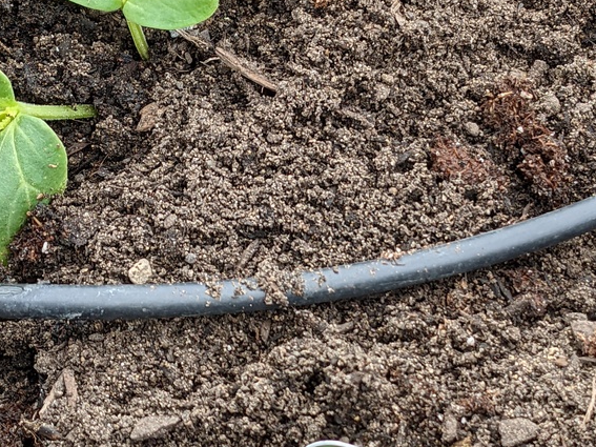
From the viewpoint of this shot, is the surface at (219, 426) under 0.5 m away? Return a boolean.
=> true
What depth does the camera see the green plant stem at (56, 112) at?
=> Maybe 34.4 cm.
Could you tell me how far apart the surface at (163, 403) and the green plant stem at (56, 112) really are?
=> Looks like 8.4 cm.
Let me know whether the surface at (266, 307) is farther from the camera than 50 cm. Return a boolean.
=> false
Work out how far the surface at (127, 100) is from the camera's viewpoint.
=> I'd say 34.9 cm.
